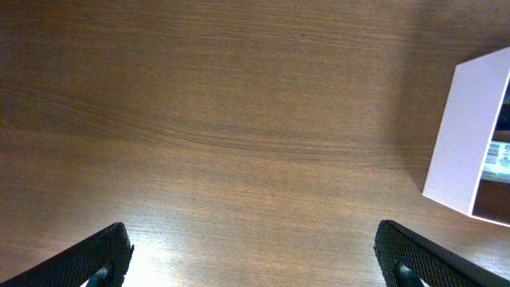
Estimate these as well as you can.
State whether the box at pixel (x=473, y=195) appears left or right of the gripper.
Right

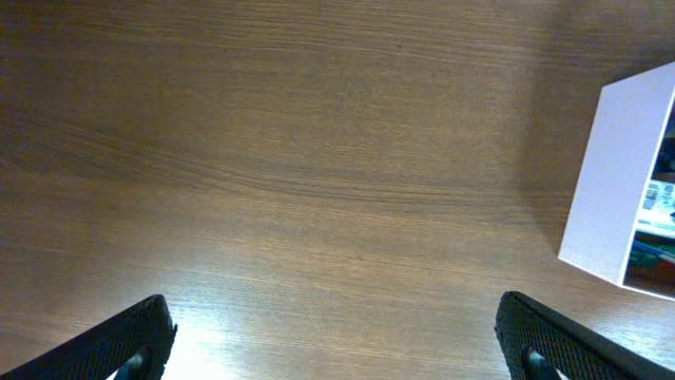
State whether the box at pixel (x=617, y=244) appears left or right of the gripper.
Right

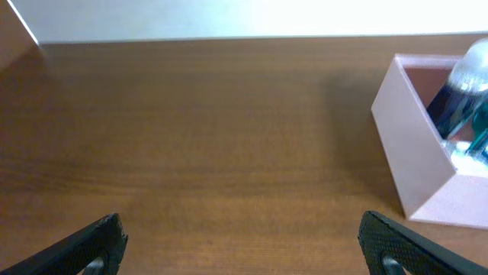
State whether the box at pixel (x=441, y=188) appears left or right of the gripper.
Right

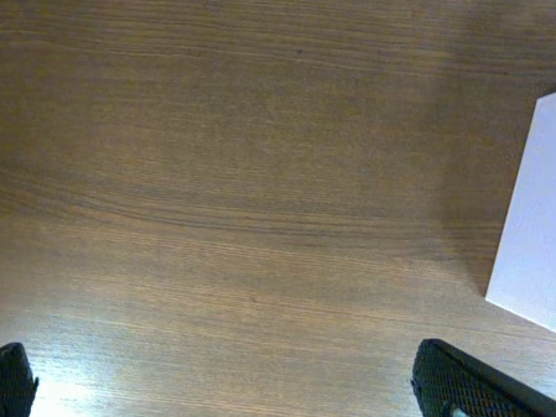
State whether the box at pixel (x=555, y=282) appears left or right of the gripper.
Right

